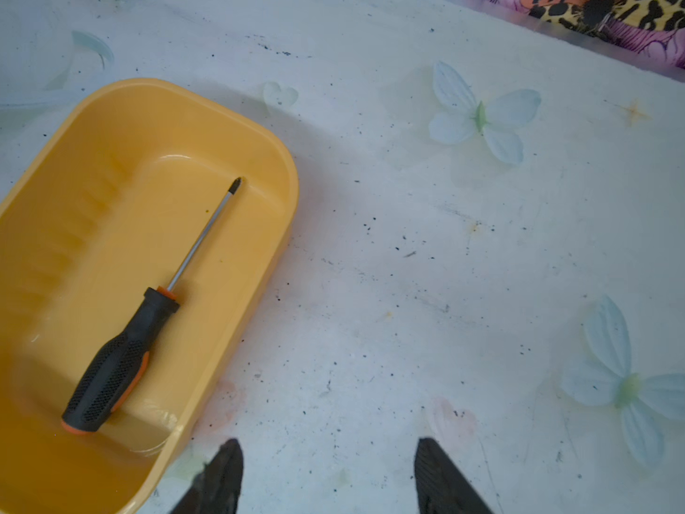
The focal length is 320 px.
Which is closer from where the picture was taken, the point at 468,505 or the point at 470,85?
the point at 468,505

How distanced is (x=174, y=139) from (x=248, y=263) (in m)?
0.111

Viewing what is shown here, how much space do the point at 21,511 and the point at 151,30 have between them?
36.6 centimetres

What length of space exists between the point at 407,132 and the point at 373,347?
0.182 metres

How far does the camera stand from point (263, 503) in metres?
0.206

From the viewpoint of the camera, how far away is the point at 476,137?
298 millimetres

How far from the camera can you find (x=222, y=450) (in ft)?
0.268

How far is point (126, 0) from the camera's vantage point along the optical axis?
0.320 meters

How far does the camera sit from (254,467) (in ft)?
0.695

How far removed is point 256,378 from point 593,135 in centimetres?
35.6

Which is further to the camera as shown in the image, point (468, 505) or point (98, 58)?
point (98, 58)

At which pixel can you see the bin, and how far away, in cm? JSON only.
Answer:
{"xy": [8, 280], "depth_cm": 19.7}

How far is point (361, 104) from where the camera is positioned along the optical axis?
0.986 ft

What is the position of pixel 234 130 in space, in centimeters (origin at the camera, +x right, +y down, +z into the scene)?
(-7.5, -8.2, 22.0)

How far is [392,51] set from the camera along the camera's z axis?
1.048 feet

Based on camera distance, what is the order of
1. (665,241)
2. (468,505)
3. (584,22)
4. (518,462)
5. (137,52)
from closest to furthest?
1. (468,505)
2. (518,462)
3. (665,241)
4. (137,52)
5. (584,22)

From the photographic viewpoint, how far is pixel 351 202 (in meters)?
0.272

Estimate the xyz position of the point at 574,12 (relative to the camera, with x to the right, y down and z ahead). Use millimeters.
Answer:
(239, -237, 351)
